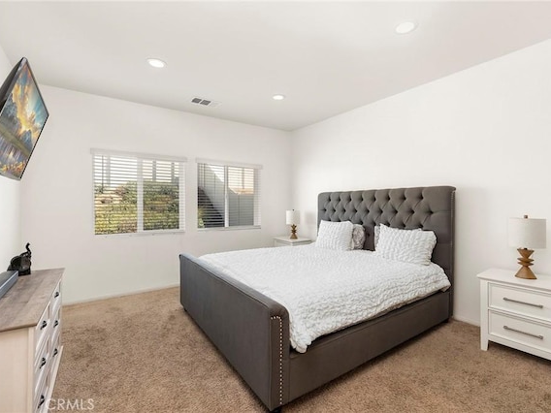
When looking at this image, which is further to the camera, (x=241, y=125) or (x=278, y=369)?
(x=241, y=125)

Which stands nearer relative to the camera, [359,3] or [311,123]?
[359,3]

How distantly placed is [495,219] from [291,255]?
202cm

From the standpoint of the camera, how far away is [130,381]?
1.95 meters

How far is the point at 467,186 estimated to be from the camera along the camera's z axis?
284cm

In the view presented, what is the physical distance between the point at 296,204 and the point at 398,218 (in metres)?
2.16

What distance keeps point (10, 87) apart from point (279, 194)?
3.90 m

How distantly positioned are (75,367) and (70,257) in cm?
172

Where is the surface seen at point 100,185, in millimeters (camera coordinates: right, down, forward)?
(-2245, -266, 3585)

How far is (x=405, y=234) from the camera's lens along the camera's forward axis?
9.64 ft

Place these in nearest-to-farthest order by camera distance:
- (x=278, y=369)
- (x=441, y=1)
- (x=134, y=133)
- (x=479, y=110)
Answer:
(x=278, y=369) → (x=441, y=1) → (x=479, y=110) → (x=134, y=133)

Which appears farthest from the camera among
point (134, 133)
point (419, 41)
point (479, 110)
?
point (134, 133)

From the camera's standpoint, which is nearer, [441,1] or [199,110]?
[441,1]

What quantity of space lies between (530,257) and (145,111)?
15.0 feet

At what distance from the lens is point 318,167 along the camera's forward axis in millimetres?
4642

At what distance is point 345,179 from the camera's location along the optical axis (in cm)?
414

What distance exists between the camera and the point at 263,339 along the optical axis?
1613mm

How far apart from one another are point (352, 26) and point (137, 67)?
2061 millimetres

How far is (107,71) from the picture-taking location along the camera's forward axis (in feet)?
9.35

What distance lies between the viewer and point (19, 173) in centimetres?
227

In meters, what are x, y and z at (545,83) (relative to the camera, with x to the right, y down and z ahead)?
(2.28, -1.03, 2.34)

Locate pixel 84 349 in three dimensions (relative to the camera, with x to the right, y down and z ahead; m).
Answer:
(-1.61, 1.21, 2.36)

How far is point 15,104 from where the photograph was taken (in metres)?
1.72
